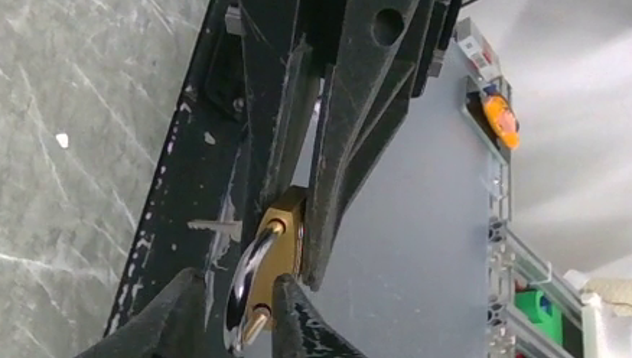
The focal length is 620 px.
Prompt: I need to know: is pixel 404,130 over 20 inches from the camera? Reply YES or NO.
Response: YES.

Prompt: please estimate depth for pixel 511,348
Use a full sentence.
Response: Pixel 511,348 lies at roughly 80.9 centimeters from the camera.

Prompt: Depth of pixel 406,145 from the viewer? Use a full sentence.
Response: Along the camera's viewing axis, pixel 406,145 is 75.3 centimeters out.

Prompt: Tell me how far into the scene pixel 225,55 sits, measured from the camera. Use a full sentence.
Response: Relative to the camera, pixel 225,55 sits at a depth of 53.9 centimeters.

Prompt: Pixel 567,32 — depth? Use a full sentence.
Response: Pixel 567,32 has a depth from the camera of 114.9 centimeters.

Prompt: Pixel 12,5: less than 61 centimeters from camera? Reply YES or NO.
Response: YES.

